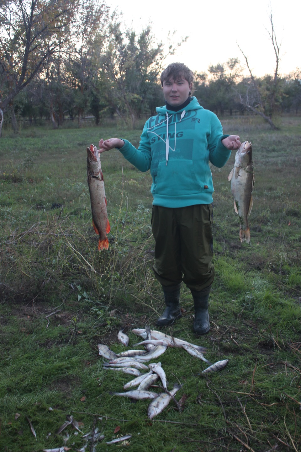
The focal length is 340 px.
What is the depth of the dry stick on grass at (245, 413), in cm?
250.8
